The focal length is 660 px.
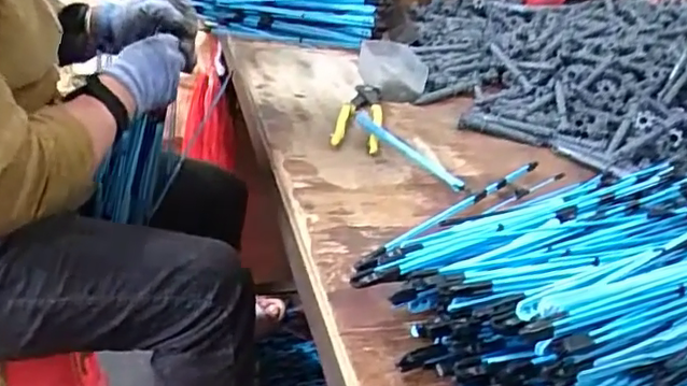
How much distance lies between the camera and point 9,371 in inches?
30.28

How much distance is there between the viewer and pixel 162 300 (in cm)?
71.8

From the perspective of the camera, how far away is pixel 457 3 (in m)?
1.183

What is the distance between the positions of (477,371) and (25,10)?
536 mm

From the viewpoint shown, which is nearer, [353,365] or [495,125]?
[353,365]

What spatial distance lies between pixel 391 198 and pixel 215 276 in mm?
250

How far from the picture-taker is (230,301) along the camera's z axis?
734mm

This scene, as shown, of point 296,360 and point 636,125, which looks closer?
point 636,125

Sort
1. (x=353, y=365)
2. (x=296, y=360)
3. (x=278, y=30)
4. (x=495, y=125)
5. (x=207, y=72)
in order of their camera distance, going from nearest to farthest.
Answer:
(x=353, y=365), (x=495, y=125), (x=278, y=30), (x=207, y=72), (x=296, y=360)

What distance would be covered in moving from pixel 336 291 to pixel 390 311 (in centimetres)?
4.1

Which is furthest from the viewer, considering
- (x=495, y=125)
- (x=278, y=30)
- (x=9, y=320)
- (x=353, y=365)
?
(x=278, y=30)

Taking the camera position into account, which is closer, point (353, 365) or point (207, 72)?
point (353, 365)

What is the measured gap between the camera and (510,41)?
0.971 metres

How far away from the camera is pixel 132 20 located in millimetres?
825

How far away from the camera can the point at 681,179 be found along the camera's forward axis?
0.544 metres

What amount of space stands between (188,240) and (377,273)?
0.379 m

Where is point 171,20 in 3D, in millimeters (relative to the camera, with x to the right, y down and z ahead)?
(-211, -211, 803)

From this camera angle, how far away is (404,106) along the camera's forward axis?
0.797 metres

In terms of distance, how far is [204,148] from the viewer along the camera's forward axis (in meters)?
1.364

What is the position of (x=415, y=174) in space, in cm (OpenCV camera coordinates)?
(7.0, -1.8, 65.0)

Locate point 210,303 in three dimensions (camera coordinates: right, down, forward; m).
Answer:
(-0.150, 0.125, 0.734)

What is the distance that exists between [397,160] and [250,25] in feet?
1.416

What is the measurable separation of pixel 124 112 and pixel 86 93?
0.055 metres
